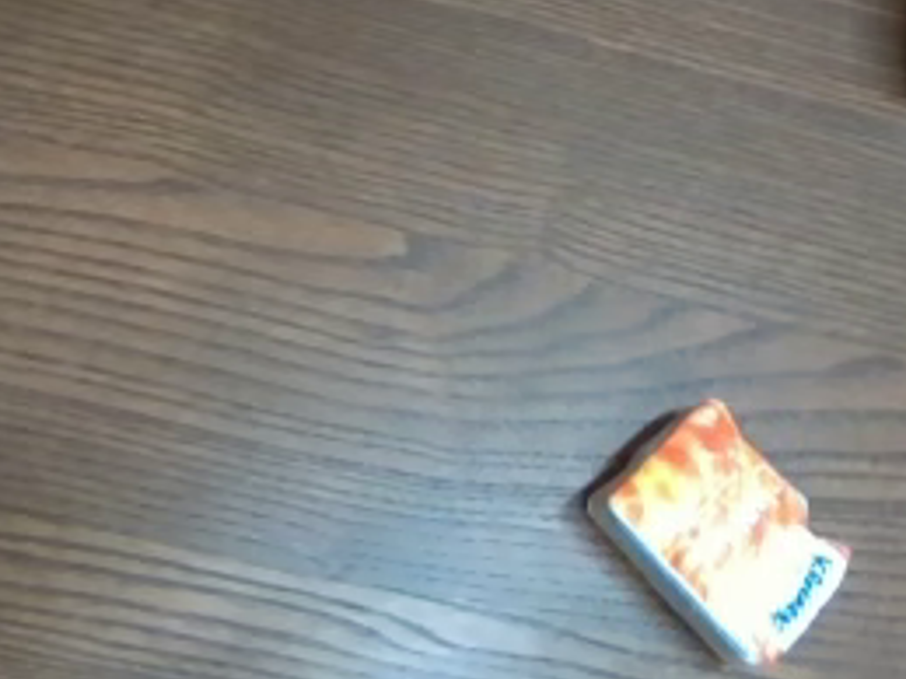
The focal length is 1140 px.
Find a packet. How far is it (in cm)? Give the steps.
Location: (701, 512)
Opposite edges: (648, 449), (804, 628)
Span in pixels = sqrt((804 - 648)^2 + (628 - 449)^2) = 237 px
Physical span: about 7.6 cm
Distance = focal length * physical span / span in pixels = 1140 * 7.6 / 237 = 36.6 cm
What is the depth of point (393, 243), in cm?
39.4
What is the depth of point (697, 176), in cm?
41.3
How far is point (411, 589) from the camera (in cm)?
37.7
